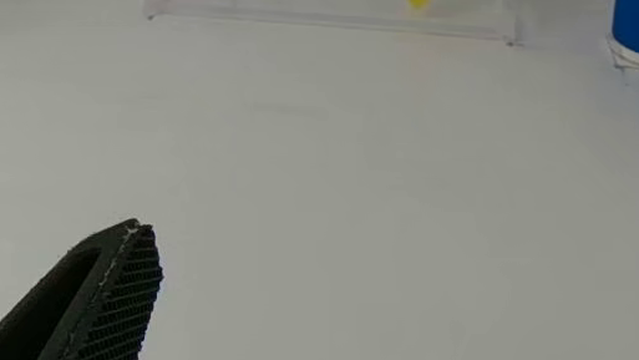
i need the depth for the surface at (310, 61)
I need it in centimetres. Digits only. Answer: 49.1
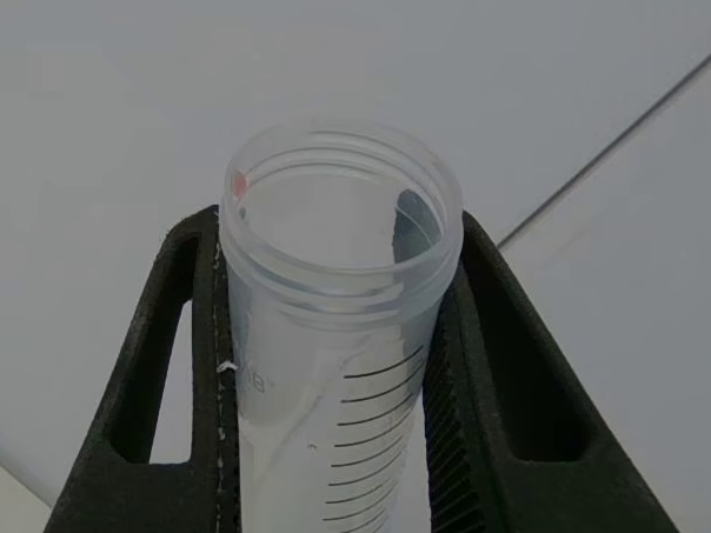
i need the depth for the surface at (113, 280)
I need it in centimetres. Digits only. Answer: 36.4
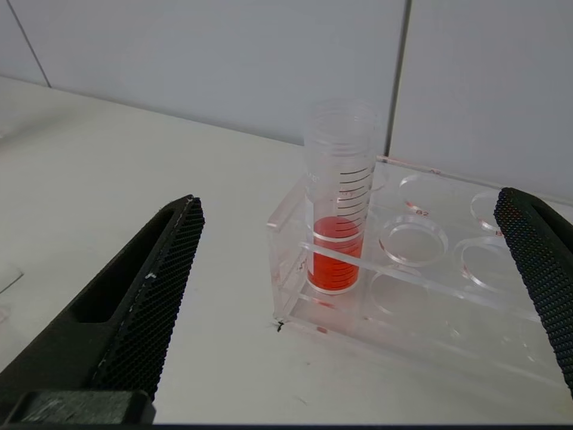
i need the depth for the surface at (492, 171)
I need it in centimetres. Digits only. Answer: 29.9
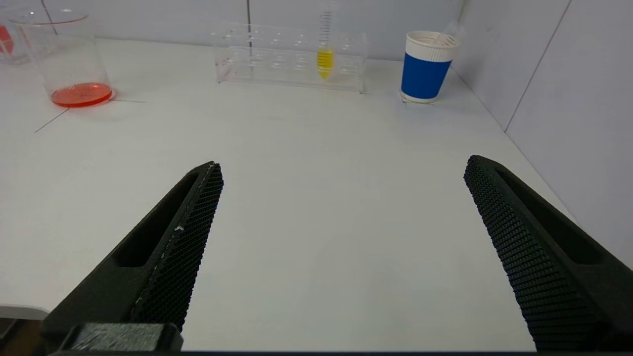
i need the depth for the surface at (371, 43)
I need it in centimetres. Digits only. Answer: 64.6
